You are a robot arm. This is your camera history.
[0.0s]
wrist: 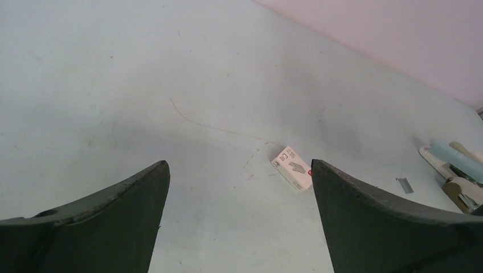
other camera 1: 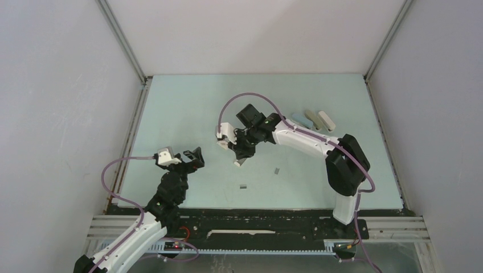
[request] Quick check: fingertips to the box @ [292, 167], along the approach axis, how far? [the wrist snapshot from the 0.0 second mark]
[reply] 3.3 inches
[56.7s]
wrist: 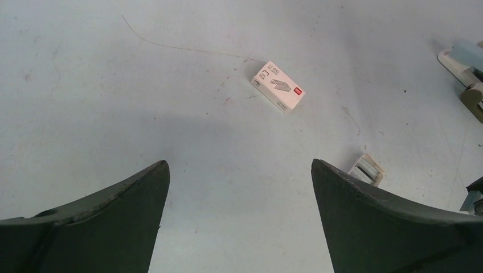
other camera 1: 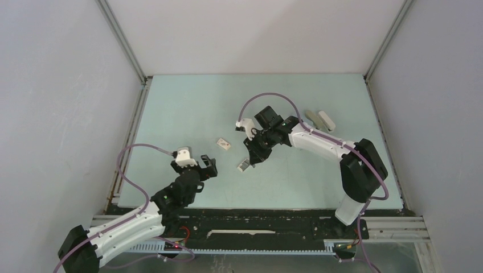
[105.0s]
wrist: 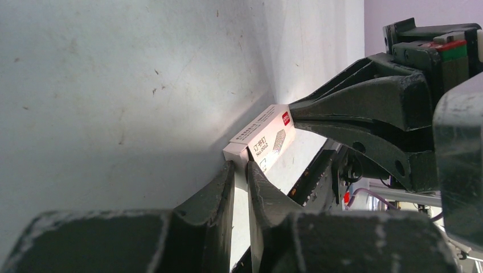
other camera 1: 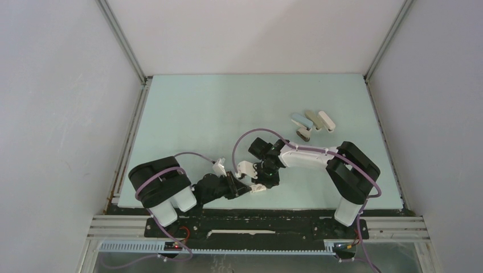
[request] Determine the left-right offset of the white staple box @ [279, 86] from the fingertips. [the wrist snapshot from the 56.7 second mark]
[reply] 1.6 inches right
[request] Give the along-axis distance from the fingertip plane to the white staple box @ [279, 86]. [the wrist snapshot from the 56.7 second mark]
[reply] 5.0 inches
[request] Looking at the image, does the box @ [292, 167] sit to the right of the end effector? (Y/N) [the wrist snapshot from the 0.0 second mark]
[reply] Y
